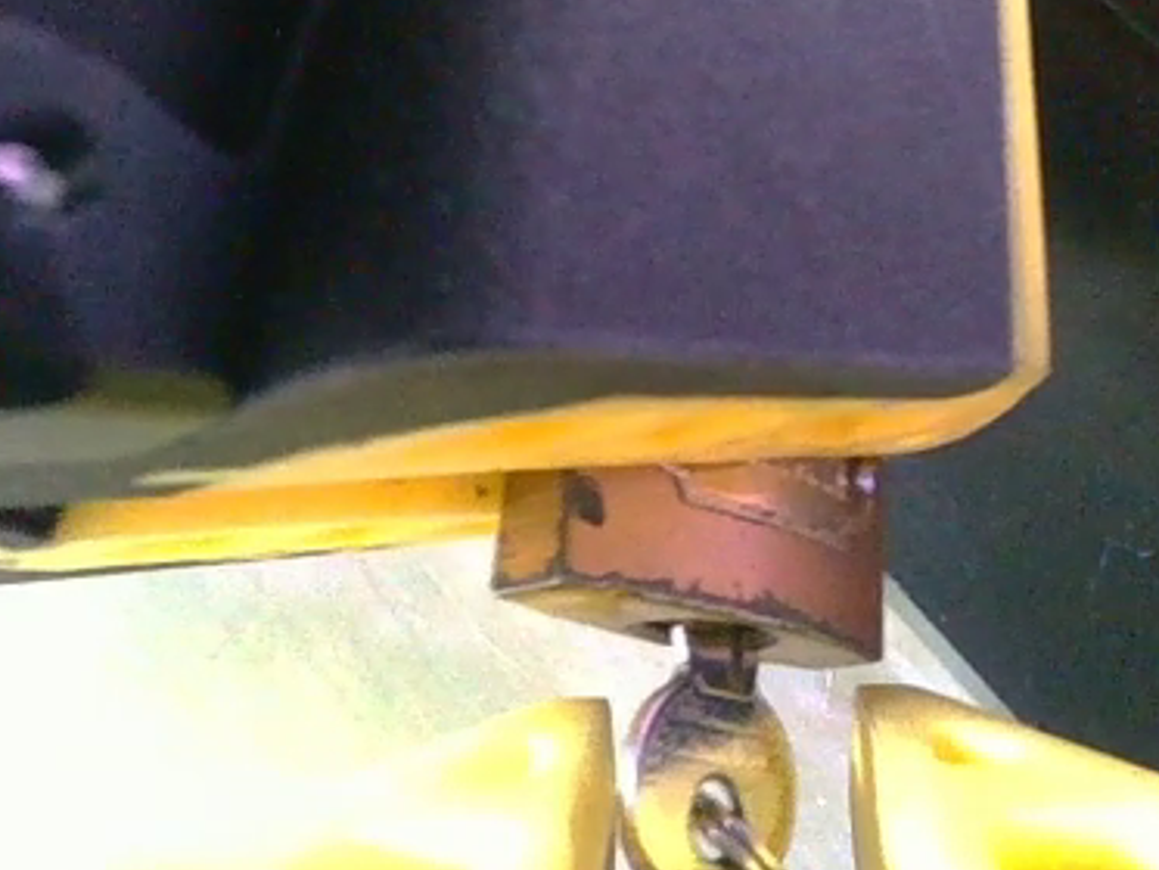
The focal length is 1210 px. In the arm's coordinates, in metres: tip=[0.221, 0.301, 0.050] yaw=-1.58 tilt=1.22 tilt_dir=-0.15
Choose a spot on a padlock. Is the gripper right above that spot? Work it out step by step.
Padlock: at (644, 551)
Where the gripper would land: (733, 749)
Gap right in the image ≈ -0.015 m
Gap up in the image ≈ 0.002 m
Image right, in the arm's axes = (cos(yaw), sin(yaw)) = (cos(-1.58), sin(-1.58)) = (-0.009, -1.000)
Image up, in the arm's axes = (-sin(yaw), cos(yaw)) = (1.000, -0.009)
Move = gap right × image right + gap up × image up = -0.015 × (-0.009, -1.000) + 0.002 × (1.000, -0.009) = (0.002, 0.015) m
Goal = tip + move = (0.221, 0.301) + (0.002, 0.015) = (0.223, 0.316) m
Distance to move = √(0.002² + 0.015²) = 0.015 m
Lined up (within 0.02 m)? 0.015 < 0.02, so yes
